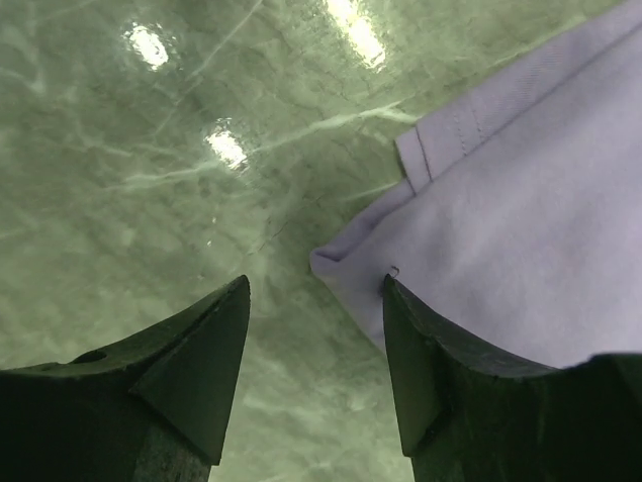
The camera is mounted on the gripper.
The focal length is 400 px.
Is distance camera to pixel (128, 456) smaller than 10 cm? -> Yes.
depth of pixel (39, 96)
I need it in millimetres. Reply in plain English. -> Along the camera's viewing axis, pixel (39, 96) is 150 mm out.
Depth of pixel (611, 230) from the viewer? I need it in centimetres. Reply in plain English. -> The z-distance from the camera to pixel (611, 230) is 15.6 cm.
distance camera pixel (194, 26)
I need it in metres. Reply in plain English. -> From the viewpoint of this photo, pixel (194, 26) is 0.141 m away.
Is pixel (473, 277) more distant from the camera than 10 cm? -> Yes.
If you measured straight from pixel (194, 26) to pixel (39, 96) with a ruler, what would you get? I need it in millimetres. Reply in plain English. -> The 3D distance between pixel (194, 26) and pixel (39, 96) comes to 66 mm.
